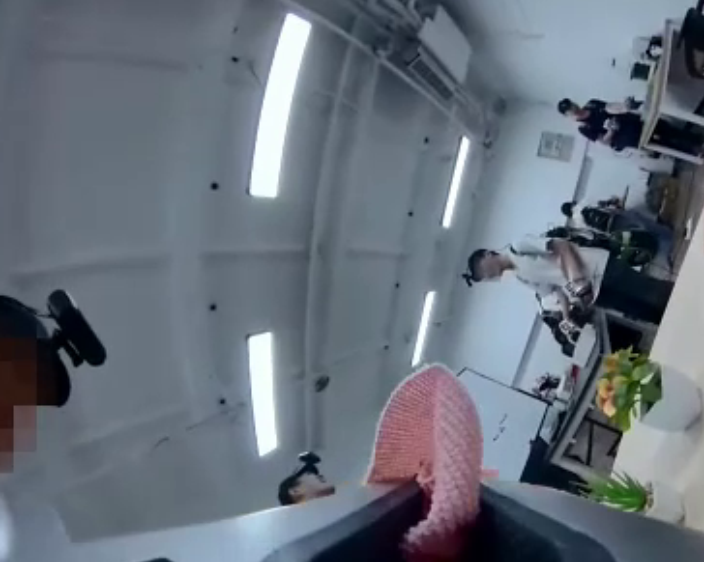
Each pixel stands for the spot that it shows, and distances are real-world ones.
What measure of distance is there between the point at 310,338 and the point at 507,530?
363.6 cm

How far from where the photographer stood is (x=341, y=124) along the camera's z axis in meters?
3.08

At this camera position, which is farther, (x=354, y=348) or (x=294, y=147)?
(x=354, y=348)

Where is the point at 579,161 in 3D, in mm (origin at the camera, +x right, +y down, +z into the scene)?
(3340, -2057, 3599)

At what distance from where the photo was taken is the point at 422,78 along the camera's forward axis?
120.96 inches

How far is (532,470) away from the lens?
1.48 meters

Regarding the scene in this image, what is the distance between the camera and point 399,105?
11.476 ft

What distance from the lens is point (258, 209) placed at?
2.94 meters

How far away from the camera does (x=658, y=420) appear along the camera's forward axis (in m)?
0.21

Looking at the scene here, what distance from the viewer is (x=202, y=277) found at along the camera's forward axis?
8.961ft

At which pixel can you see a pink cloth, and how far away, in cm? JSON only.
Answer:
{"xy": [428, 435], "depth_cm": 8.9}

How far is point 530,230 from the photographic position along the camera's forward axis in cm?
412.7

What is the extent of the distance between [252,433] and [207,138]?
2565 mm

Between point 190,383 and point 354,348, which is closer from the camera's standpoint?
point 190,383

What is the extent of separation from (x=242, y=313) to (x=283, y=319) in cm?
48.7

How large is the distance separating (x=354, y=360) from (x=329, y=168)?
8.496 feet

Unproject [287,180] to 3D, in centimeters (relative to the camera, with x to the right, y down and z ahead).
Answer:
(-66.3, -99.7, 302.3)

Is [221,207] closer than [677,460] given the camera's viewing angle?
No
